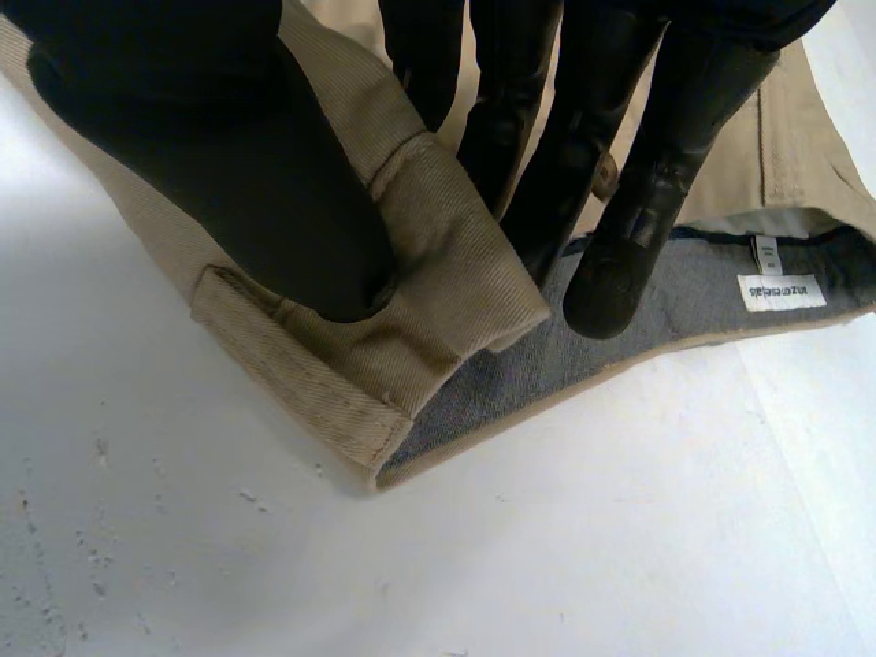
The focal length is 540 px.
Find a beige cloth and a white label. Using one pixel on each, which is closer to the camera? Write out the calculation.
Beige cloth: pixel (360, 379), depth ≈ 12.1 cm
White label: pixel (768, 259), depth ≈ 25.3 cm
Compare the depths: 12.1 < 25.3
Answer: beige cloth
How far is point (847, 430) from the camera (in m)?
0.252
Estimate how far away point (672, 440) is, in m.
0.190
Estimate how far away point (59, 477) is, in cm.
10.4
